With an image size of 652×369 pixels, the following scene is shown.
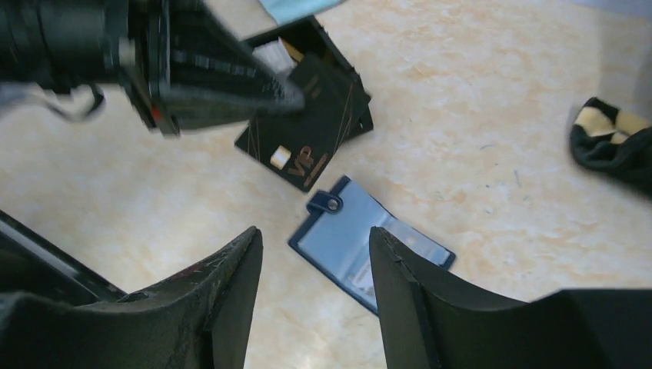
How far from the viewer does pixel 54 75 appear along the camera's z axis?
182 mm

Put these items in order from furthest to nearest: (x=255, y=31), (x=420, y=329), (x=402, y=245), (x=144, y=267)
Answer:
(x=255, y=31) > (x=144, y=267) > (x=402, y=245) > (x=420, y=329)

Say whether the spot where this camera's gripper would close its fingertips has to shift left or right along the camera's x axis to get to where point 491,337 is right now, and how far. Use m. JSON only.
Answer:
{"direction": "right", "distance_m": 0.028}

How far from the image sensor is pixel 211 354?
0.261ft

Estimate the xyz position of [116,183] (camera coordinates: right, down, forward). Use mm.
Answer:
(-282, -4, 444)

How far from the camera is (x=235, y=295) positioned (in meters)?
0.101

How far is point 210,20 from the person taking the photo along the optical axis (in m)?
0.199

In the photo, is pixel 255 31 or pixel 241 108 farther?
pixel 255 31

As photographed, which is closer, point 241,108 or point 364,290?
point 241,108

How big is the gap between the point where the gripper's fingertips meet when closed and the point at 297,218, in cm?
25.4

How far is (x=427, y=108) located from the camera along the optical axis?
0.464 meters

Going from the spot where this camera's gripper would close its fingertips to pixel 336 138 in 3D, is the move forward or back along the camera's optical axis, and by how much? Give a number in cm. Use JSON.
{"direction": "forward", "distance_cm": 6.6}

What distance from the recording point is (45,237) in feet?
1.358

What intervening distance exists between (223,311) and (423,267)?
57mm

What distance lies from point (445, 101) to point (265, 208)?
289mm

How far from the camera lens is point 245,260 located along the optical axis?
0.374 ft

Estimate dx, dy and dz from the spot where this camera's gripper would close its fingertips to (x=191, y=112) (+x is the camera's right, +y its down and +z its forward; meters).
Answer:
(-0.075, -0.064, 0.045)

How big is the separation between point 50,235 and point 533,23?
76.4 centimetres

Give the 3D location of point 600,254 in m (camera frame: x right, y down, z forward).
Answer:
(0.296, 0.074, 0.354)

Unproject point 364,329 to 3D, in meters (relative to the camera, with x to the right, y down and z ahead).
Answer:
(0.039, 0.146, 0.338)

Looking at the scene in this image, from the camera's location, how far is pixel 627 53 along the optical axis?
48.5cm

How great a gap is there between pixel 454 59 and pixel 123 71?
472mm

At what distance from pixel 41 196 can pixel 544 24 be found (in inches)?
31.06

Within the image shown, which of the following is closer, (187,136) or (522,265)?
(522,265)

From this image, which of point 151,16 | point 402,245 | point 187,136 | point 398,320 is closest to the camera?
point 398,320

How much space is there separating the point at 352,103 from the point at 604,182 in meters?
0.361

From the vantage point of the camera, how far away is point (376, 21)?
0.559 meters
